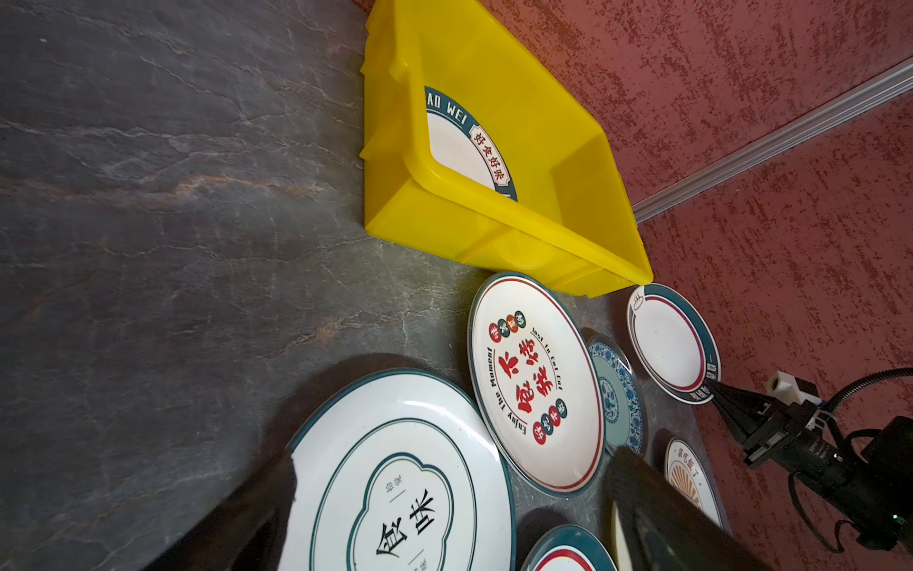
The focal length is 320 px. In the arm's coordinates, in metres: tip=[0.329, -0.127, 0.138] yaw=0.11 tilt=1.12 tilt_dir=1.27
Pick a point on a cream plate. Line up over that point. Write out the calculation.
Cream plate: at (404, 498)
Going straight down, the gripper lands at: (310, 472)
Gap right in the picture ~ 0.065 m
Gap up in the picture ~ -0.014 m
Picture right, in the arm's axes = (cos(yaw), sin(yaw)) = (cos(0.11), sin(0.11)) = (0.994, 0.110)
Picture up, in the arm's axes = (-sin(yaw), cos(yaw)) = (-0.110, 0.994)
Move = gap right * picture right + gap up * picture up = 0.065 * (0.994, 0.110) + (-0.014) * (-0.110, 0.994) = (0.066, -0.007) m
Goal = tip + move = (0.329, -0.127) + (0.066, -0.007) = (0.395, -0.134) m
Distance to move = sqrt(0.066**2 + (-0.007)**2) = 0.066 m
Lined up already (within 0.02 m)? 0.066 >= 0.02, so no
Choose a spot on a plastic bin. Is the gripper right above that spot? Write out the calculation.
Plastic bin: at (566, 236)
Going straight down, the gripper lands at: (310, 472)
Gap right in the picture ~ 0.153 m
Gap up in the picture ~ 0.168 m
Picture right, in the arm's axes = (cos(yaw), sin(yaw)) = (cos(0.11), sin(0.11)) = (0.994, 0.110)
Picture up, in the arm's axes = (-sin(yaw), cos(yaw)) = (-0.110, 0.994)
Move = gap right * picture right + gap up * picture up = 0.153 * (0.994, 0.110) + 0.168 * (-0.110, 0.994) = (0.134, 0.184) m
Goal = tip + move = (0.329, -0.127) + (0.134, 0.184) = (0.463, 0.057) m
Distance to move = sqrt(0.134**2 + 0.184**2) = 0.228 m
Lined up (within 0.02 m)? 0.228 >= 0.02, so no
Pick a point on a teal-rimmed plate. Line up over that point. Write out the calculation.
Teal-rimmed plate: at (568, 548)
Going straight down, the gripper lands at: (310, 472)
Gap right in the picture ~ 0.231 m
Gap up in the picture ~ -0.055 m
Picture right, in the arm's axes = (cos(yaw), sin(yaw)) = (cos(0.11), sin(0.11)) = (0.994, 0.110)
Picture up, in the arm's axes = (-sin(yaw), cos(yaw)) = (-0.110, 0.994)
Move = gap right * picture right + gap up * picture up = 0.231 * (0.994, 0.110) + (-0.055) * (-0.110, 0.994) = (0.236, -0.029) m
Goal = tip + move = (0.329, -0.127) + (0.236, -0.029) = (0.565, -0.156) m
Distance to move = sqrt(0.236**2 + (-0.029)**2) = 0.238 m
Lined up already (within 0.02 m)? 0.238 >= 0.02, so no
